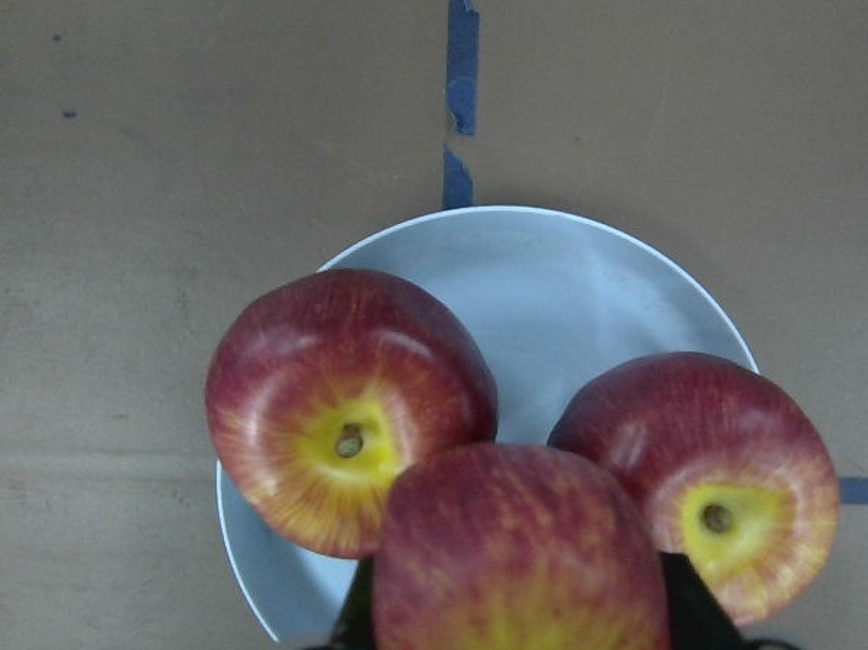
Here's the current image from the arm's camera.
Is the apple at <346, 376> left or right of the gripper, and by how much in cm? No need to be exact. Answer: left 4
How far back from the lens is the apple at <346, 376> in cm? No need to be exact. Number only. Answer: 16
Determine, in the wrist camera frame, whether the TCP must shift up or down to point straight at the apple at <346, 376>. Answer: up
